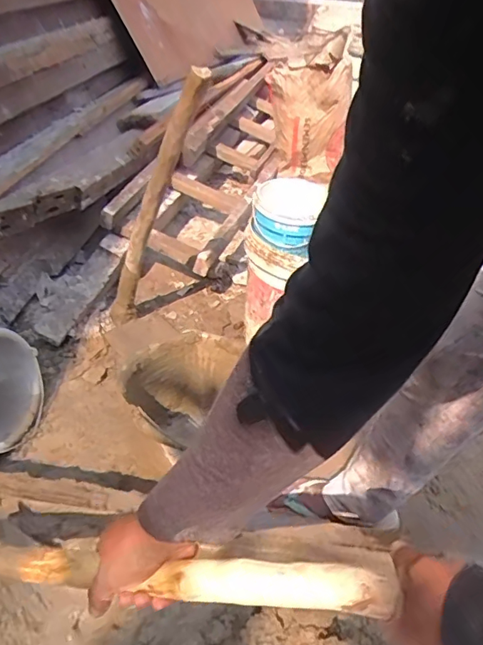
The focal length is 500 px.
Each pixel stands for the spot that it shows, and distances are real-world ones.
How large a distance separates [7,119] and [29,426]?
969 mm

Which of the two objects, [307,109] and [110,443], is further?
[307,109]

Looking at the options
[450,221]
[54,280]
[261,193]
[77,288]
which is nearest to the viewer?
[450,221]

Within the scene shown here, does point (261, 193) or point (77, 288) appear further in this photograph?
point (77, 288)

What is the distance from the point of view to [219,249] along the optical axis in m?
1.46

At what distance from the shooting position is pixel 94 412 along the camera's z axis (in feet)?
3.75

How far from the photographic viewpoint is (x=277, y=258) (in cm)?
110.8

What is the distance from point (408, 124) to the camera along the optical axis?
0.26 meters

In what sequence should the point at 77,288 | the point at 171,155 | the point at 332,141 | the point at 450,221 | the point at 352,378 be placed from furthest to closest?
1. the point at 332,141
2. the point at 77,288
3. the point at 171,155
4. the point at 352,378
5. the point at 450,221

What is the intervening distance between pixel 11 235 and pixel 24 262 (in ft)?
0.35

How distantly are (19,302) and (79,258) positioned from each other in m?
0.28

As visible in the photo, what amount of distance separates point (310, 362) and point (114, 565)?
294 mm

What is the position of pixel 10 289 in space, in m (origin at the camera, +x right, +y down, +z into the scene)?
(-0.629, -0.089, 1.357)

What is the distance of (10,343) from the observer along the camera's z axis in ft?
3.53

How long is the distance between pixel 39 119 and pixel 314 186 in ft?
3.41

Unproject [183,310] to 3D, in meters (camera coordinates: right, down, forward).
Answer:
(-0.172, -0.036, 1.482)

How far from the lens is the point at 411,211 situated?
0.942 feet

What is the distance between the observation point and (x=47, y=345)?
1275mm

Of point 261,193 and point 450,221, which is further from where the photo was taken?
point 261,193

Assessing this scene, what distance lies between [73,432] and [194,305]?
1.839 feet

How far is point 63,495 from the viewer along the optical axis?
833mm

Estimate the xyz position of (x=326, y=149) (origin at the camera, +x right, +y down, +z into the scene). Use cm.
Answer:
(31.3, -63.7, 184.4)

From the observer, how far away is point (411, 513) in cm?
101.8
